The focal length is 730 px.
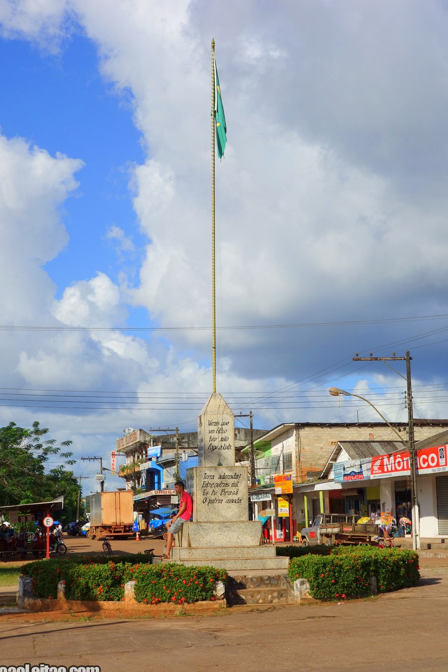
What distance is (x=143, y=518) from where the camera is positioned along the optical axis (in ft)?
261

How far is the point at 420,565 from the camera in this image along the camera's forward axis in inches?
891

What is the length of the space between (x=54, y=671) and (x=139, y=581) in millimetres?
4527

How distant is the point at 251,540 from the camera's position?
14336 millimetres

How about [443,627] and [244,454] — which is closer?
[443,627]

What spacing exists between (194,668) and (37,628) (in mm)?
3819

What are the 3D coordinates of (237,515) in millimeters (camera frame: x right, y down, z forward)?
(267, 3586, 14623)

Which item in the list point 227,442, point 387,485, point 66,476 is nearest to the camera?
point 227,442

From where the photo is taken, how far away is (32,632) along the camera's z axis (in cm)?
1026

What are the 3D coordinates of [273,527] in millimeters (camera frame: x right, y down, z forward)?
(3480, 13551, 51876)

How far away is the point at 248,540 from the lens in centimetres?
1431

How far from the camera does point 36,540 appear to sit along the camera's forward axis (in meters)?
38.8

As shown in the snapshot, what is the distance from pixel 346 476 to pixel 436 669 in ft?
109

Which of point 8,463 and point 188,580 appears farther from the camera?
point 8,463

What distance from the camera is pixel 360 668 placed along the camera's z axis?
761 cm

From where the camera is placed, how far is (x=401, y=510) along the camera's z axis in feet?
125

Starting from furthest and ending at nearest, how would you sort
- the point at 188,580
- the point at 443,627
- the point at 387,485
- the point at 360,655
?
the point at 387,485, the point at 188,580, the point at 443,627, the point at 360,655

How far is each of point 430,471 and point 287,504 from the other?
49.7ft

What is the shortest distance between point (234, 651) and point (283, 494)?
4332 centimetres

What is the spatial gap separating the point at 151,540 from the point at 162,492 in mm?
13570

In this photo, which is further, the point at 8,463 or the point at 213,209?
the point at 8,463

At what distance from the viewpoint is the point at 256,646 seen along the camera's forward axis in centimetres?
890

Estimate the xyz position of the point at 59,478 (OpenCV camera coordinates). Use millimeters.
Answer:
(-11176, 9688, 49814)
